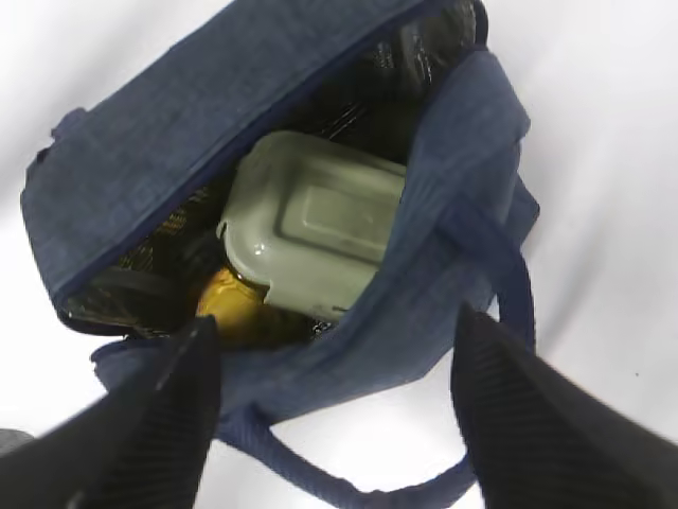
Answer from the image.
- Gripper needs to go left or right to reach the yellow pear?
= left
- How far does the camera sit from the yellow pear? Use centimeters. Number only.
= 26.1
- How much more must the gripper move forward for its fingers to be level with the lunch box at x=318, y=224? Use centimeters. Number only.
= 15.0
- Verify: TCP axis passes within 2 centimetres of the lunch box. (Y/N)
= N
